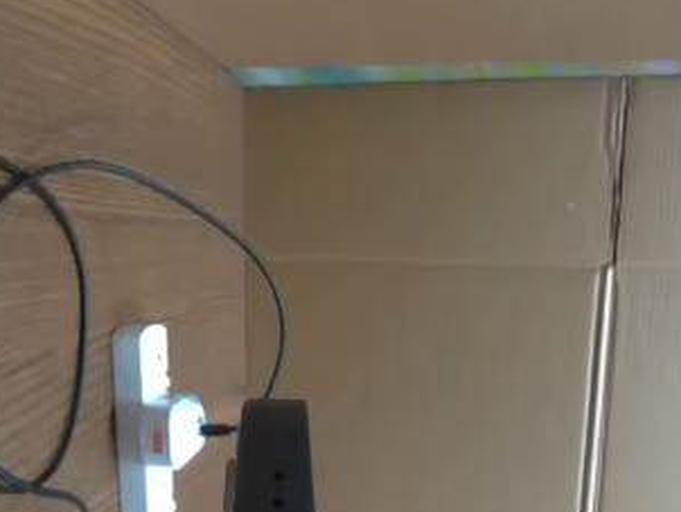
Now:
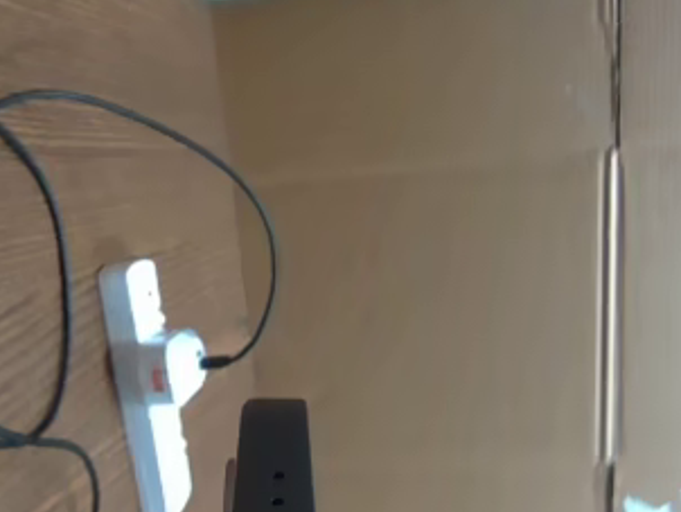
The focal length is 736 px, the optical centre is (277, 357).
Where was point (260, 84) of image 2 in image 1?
[282, 168]
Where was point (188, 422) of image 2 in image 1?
[180, 485]
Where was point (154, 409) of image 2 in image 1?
[150, 469]
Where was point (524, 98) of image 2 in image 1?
[530, 209]
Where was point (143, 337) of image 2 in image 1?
[147, 398]
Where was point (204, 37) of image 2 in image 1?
[235, 119]
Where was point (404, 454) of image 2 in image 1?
out of view
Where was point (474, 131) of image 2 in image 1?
[480, 235]
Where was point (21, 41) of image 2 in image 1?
[73, 114]
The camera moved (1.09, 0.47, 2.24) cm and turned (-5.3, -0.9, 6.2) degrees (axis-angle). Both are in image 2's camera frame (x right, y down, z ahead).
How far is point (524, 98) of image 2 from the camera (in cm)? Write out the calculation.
In image 1: (530, 209)
Lens distortion: small
Without the rotation = (530, 209) rotated by (5.3, 0.9, -6.2) degrees = (528, 107)
Parallax in y = 107 - 98 = 9 px, too small to triangulate
Depth ≈ 81.1 cm
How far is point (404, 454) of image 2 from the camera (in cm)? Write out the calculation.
In image 1: out of view, so can't triangulate
Depth ≈ 95.8 cm
